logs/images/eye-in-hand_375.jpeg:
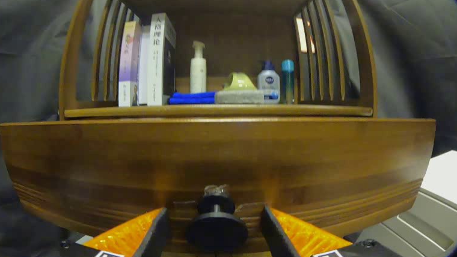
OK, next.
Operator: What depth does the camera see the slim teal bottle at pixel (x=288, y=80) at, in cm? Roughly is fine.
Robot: 53
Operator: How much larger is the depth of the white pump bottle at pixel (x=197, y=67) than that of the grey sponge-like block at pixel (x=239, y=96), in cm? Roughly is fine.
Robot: 21
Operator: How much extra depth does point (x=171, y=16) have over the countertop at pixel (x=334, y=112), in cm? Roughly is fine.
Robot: 29
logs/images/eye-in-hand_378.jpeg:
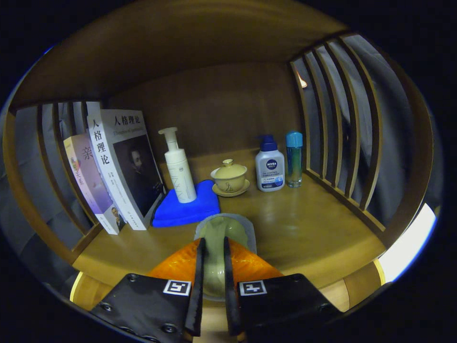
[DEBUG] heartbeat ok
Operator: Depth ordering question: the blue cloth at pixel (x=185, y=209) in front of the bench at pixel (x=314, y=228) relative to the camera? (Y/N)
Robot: N
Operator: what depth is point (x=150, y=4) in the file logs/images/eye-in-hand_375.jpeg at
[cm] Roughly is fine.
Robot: 46
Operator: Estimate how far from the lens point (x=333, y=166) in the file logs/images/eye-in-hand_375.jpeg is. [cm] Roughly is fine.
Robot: 15
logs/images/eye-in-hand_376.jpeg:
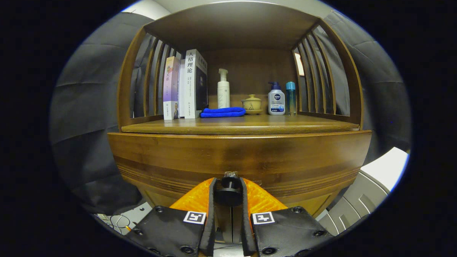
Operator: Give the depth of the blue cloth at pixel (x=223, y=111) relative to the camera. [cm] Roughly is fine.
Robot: 38
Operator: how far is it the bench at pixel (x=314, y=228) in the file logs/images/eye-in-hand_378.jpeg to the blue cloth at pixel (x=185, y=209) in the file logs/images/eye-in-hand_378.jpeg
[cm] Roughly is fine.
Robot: 23
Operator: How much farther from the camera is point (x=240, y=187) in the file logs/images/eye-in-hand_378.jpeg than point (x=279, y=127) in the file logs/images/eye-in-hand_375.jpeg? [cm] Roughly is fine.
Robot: 20
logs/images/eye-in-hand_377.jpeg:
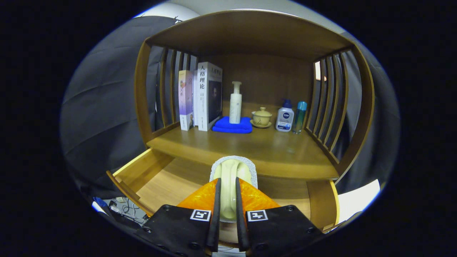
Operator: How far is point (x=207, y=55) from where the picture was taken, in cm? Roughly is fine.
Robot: 45
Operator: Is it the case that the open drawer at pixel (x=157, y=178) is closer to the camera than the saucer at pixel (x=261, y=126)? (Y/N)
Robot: Y
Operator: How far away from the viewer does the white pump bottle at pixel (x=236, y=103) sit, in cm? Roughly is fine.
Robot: 42
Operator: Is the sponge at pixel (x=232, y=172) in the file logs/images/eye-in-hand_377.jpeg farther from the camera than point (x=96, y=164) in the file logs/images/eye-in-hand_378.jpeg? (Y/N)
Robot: N
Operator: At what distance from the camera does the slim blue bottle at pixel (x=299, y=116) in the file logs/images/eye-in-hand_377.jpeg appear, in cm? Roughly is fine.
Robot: 39
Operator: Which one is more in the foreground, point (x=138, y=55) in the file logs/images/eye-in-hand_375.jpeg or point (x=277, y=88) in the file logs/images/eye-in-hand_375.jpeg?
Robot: point (x=138, y=55) in the file logs/images/eye-in-hand_375.jpeg
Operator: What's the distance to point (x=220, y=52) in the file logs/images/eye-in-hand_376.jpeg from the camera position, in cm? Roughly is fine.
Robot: 49
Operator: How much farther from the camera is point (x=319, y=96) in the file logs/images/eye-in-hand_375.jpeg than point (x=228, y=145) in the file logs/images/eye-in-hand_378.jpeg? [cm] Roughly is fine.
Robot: 9
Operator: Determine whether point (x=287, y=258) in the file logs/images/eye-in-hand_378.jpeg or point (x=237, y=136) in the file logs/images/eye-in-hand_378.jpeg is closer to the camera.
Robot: point (x=287, y=258) in the file logs/images/eye-in-hand_378.jpeg
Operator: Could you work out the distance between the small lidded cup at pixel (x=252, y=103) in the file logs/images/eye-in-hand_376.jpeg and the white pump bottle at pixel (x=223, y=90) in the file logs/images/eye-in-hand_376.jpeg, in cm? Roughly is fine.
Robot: 12
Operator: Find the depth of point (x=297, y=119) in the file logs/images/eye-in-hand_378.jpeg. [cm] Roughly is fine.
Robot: 36
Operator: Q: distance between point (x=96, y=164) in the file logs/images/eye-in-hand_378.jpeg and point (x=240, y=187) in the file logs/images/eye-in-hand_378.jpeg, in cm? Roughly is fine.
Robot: 31
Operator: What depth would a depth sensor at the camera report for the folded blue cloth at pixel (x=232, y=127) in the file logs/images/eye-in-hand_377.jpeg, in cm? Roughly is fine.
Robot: 40
